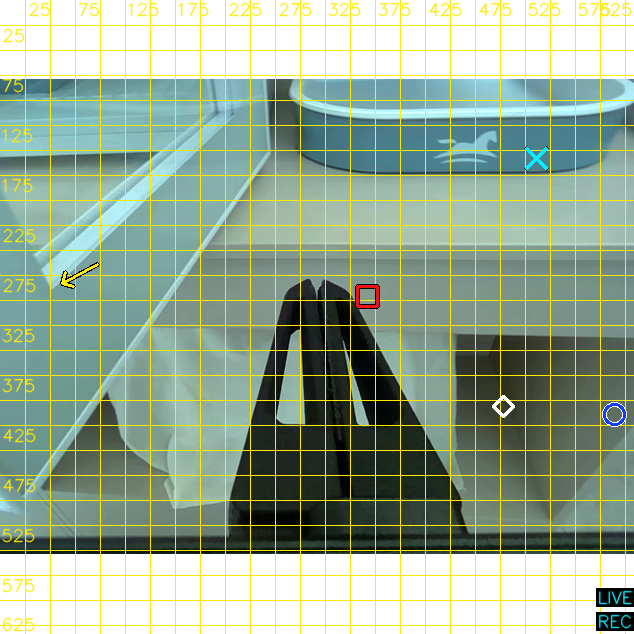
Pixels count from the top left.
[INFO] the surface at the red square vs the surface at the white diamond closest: the surface at the red square
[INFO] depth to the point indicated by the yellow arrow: 17 centimeters
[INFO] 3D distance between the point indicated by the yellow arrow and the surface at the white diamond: 80 centimeters
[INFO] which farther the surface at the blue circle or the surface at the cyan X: the surface at the blue circle
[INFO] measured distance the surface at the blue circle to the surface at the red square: 38 centimeters
